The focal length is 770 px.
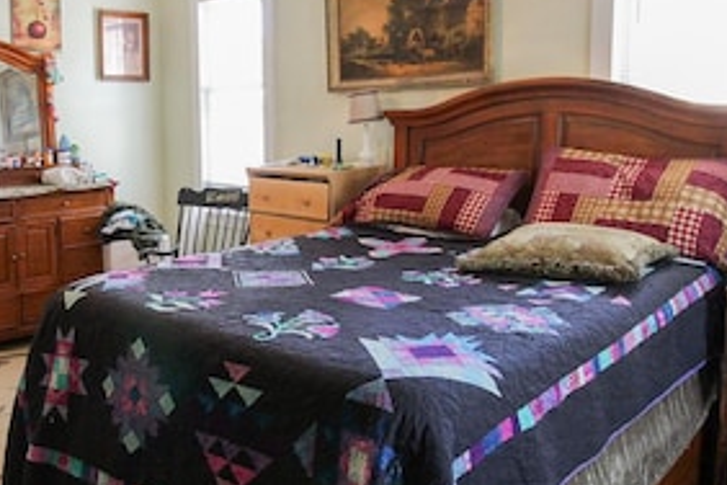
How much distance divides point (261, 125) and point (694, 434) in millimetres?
3026

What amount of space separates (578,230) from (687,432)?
70cm

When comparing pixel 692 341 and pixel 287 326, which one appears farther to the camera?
pixel 692 341

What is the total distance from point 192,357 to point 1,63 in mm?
3532

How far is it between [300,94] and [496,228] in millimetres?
1777

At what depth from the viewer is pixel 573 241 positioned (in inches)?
107

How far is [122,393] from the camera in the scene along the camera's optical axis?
2.02m

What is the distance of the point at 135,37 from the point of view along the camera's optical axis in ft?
17.3

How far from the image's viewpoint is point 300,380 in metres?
1.72

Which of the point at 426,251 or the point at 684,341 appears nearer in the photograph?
the point at 684,341

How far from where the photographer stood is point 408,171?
3.80 meters

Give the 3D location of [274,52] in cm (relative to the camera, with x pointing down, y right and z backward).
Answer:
(-117, -56, -472)

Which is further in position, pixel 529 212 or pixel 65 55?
pixel 65 55

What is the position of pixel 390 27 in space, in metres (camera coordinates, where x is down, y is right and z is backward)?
(-1.13, 0.11, -4.15)

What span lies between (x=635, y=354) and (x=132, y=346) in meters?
1.37

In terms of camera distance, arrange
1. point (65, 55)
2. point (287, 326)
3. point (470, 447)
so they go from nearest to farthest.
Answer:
point (470, 447) < point (287, 326) < point (65, 55)

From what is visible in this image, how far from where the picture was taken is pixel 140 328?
2025mm

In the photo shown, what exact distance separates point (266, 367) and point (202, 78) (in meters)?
3.81

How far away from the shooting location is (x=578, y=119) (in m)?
3.54

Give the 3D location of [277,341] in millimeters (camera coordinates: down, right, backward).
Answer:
(239, -216, -1867)

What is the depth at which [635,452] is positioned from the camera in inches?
94.7

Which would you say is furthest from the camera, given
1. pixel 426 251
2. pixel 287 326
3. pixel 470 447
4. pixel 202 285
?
pixel 426 251

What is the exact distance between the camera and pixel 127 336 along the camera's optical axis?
2.04 meters
